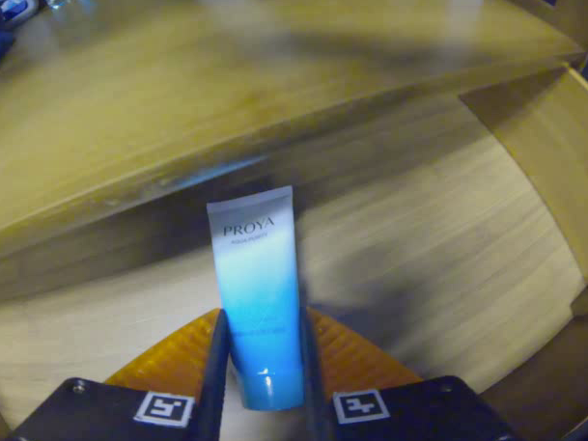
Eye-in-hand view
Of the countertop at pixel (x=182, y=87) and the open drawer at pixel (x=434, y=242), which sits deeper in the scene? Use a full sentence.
Depth comparison of the countertop at pixel (x=182, y=87) and the open drawer at pixel (x=434, y=242): the farther is the open drawer.
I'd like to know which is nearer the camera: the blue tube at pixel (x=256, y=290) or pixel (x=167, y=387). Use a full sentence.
Measured from the camera, the closer of the blue tube at pixel (x=256, y=290) and pixel (x=167, y=387) is pixel (x=167, y=387).
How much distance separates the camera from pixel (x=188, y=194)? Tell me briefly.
Pixel (x=188, y=194) is at a depth of 0.207 metres.
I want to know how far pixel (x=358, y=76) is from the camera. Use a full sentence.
In this image, the depth of pixel (x=358, y=76) is roughly 0.089 metres.
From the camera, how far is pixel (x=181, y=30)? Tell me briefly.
The camera is separated from pixel (x=181, y=30) by 0.106 metres.
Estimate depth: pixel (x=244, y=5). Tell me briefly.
The depth of pixel (x=244, y=5) is 0.116 metres.
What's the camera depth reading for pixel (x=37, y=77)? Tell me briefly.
From the lens, pixel (x=37, y=77) is about 0.101 metres away.
